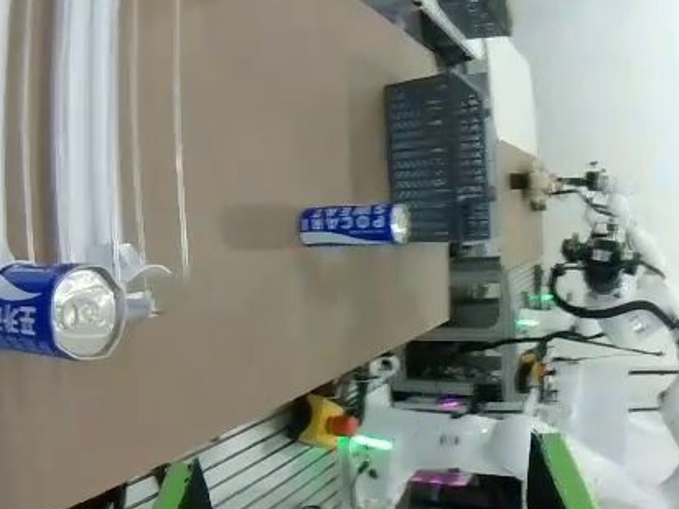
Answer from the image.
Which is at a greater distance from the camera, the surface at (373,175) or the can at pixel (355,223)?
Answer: My answer is the surface at (373,175).
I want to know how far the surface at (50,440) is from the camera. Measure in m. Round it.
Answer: That's 0.41 m.
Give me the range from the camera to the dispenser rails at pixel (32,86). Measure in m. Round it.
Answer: Maybe 0.41 m.
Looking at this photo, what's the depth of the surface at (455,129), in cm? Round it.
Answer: That's 92 cm.
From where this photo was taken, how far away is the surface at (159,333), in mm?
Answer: Around 528 mm.
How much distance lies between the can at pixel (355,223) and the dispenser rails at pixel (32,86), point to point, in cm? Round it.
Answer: I'd say 42 cm.
